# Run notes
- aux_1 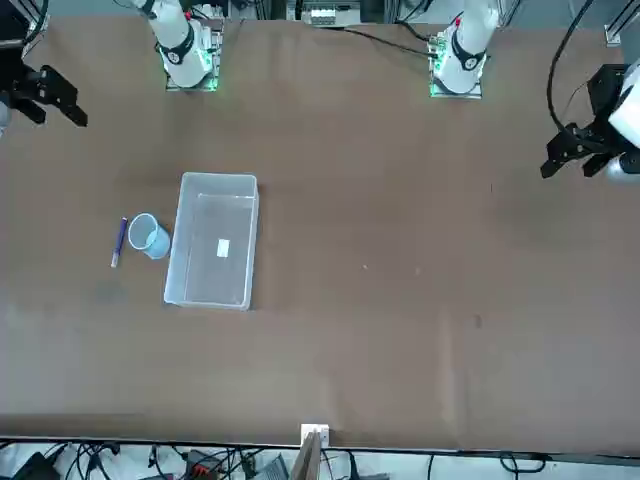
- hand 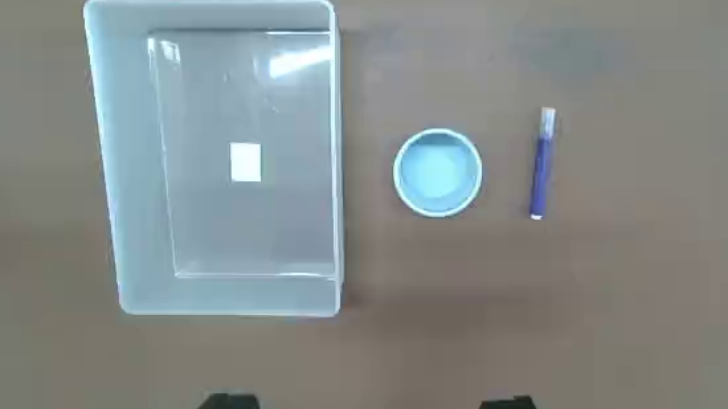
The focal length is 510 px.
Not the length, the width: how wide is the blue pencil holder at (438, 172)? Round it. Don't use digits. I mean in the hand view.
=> ten centimetres
